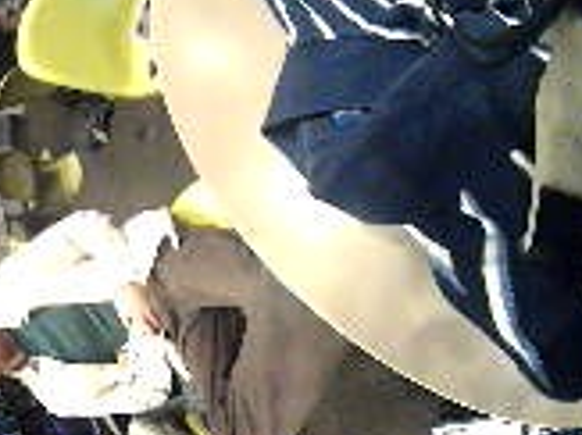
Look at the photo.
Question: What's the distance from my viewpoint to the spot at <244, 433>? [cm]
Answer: 35.5 cm.

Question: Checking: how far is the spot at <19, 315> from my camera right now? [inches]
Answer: 16.6 in.

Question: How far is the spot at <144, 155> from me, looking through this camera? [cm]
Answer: 155.4 cm.

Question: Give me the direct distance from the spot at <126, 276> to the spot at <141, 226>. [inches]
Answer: 5.5 in.

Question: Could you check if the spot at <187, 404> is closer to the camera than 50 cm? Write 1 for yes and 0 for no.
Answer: 0

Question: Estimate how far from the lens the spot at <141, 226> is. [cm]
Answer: 63.6 cm.

